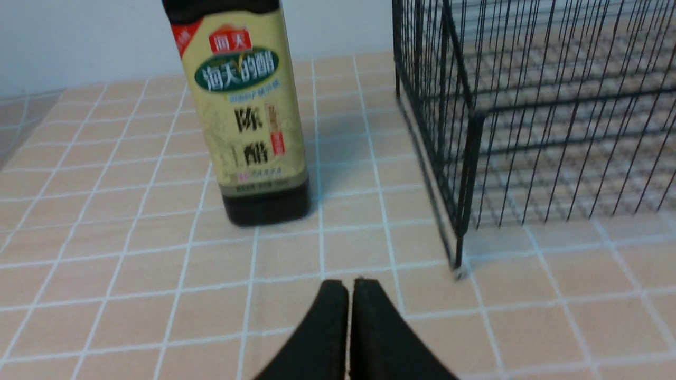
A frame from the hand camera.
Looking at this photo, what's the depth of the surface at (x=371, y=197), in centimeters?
38.5
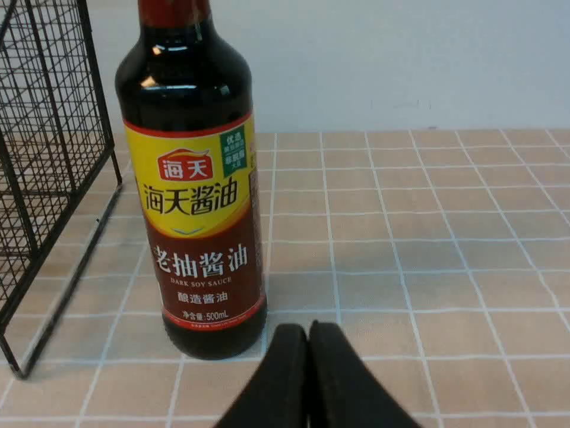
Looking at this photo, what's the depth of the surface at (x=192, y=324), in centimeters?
32.0
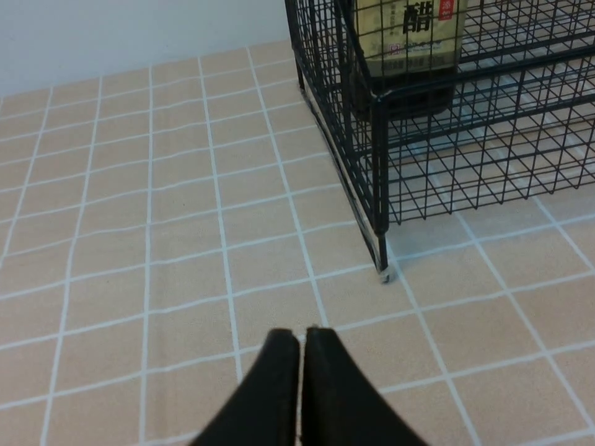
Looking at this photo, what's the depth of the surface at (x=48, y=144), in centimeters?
47.8
